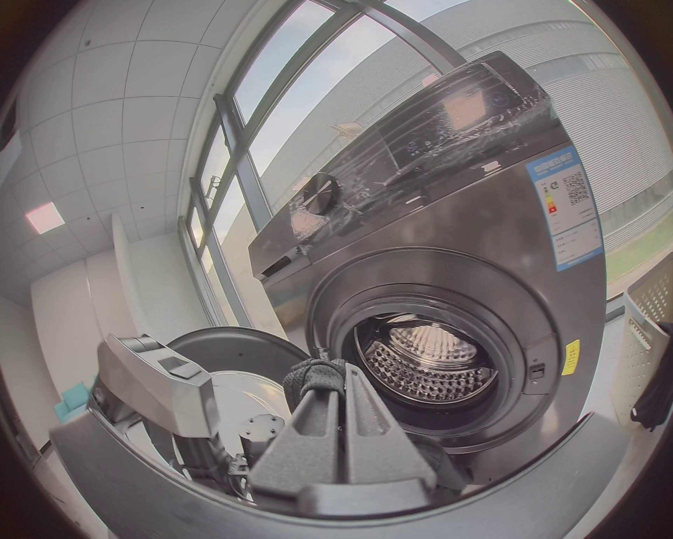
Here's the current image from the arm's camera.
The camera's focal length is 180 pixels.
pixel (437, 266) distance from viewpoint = 197 millimeters
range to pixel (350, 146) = 214 millimeters
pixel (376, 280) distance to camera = 255 millimeters
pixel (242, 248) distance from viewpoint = 1944 millimeters
